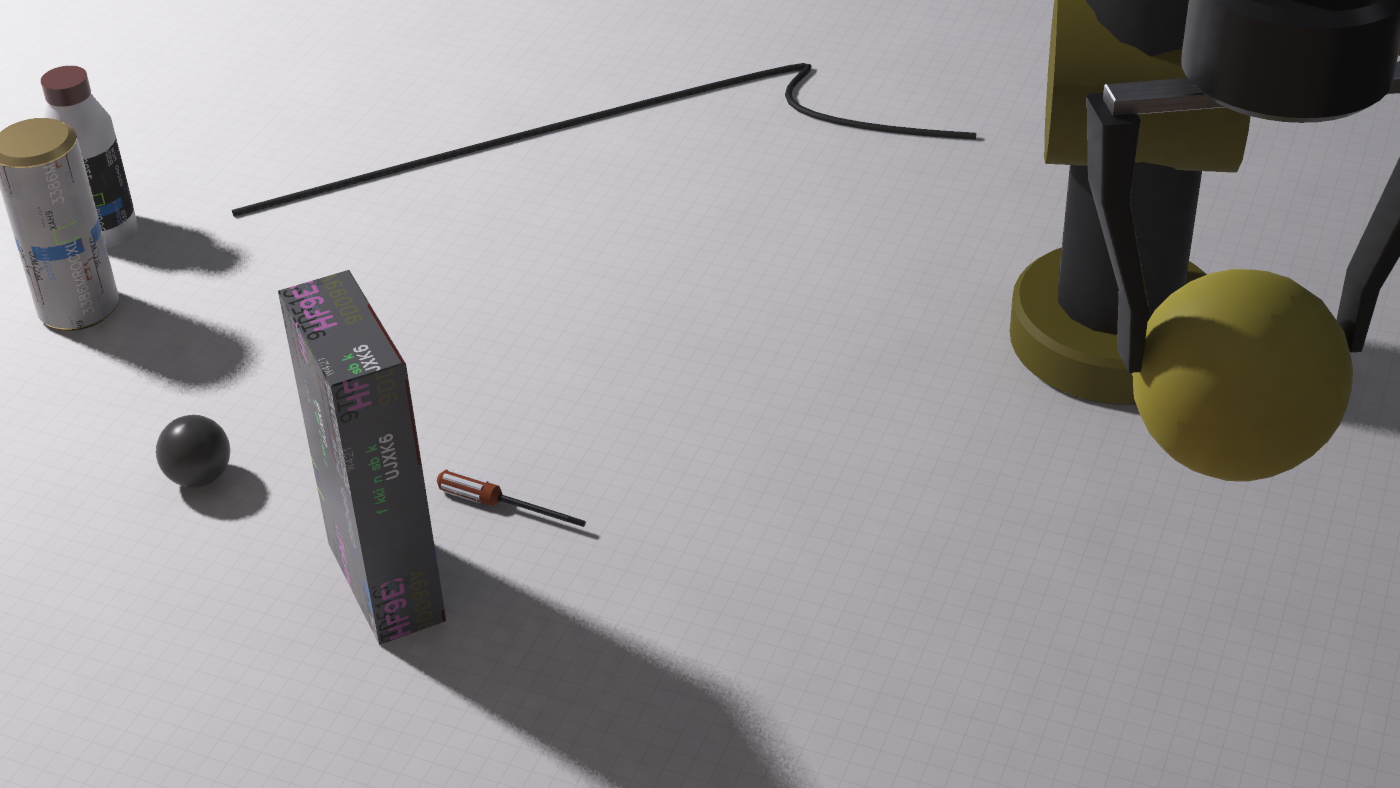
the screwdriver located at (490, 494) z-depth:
1205 mm
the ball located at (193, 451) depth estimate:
1206 mm
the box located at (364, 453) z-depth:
1047 mm
